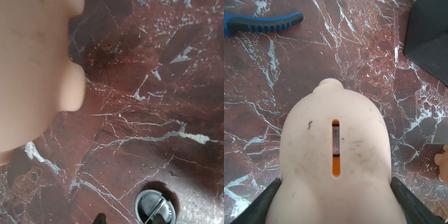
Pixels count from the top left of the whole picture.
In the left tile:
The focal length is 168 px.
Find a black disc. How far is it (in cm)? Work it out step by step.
Position in the image: (154, 204)
Edge pixels: (134, 211), (174, 209)
Apparent span = √((174 - 134)² + (211 - 209)²) = 40 px
True span ≈ 3.5 cm
Depth = focal length · true span / apparent span = 168 · 3.5 / 40 = 14.7 cm
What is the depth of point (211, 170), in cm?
12.0
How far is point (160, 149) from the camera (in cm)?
13.7
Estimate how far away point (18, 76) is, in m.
0.068
